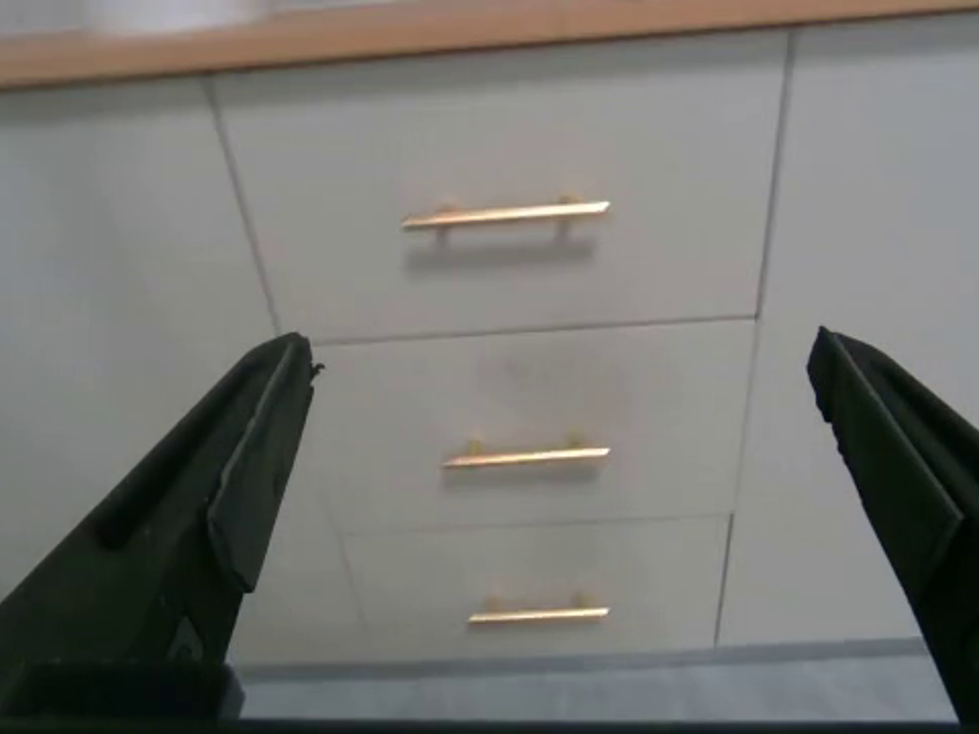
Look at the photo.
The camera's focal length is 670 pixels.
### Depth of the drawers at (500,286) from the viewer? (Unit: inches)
23.1in, roughly.

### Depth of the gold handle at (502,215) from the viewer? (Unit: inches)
20.9in, roughly.

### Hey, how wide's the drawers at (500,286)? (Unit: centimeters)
Somewhere near 22.2cm.

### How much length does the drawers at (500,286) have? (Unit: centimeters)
My estimate is 41.6cm.

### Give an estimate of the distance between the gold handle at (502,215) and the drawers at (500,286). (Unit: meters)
Straight line: 0.075m.

